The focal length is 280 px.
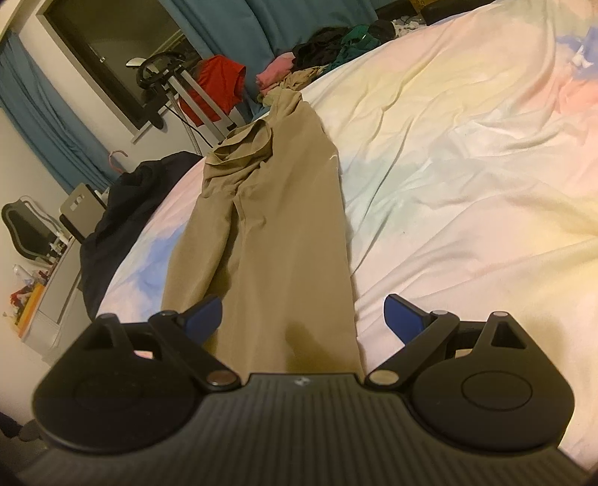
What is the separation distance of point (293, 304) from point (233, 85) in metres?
1.212

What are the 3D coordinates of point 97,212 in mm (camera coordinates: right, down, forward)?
(-1172, -99, 1253)

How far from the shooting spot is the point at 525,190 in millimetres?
169

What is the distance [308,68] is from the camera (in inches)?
44.64

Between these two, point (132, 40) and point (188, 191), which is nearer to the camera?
point (188, 191)

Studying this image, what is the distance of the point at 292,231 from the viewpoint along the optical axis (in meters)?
0.298

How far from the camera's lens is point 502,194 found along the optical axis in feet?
0.601

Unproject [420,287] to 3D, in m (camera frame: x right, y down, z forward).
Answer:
(0.085, 0.041, 0.187)

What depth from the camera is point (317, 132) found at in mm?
387

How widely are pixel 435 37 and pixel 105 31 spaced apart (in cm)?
200.6

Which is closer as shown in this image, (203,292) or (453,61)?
(203,292)

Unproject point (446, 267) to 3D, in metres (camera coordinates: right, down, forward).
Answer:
(0.104, 0.027, 0.183)

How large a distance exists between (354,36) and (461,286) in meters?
1.254

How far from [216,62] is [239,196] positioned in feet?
3.376

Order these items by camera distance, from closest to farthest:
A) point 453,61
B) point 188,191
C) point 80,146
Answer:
point 453,61
point 188,191
point 80,146

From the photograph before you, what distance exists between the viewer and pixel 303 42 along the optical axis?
50.99 inches

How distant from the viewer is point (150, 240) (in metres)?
0.562

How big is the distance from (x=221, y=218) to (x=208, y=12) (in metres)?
1.402

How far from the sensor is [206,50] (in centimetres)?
120.2

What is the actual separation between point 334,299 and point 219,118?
1283 millimetres

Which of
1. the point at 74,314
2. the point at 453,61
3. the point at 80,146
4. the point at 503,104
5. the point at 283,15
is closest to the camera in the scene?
the point at 503,104

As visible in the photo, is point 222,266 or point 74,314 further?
point 74,314

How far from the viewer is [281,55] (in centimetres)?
125.6
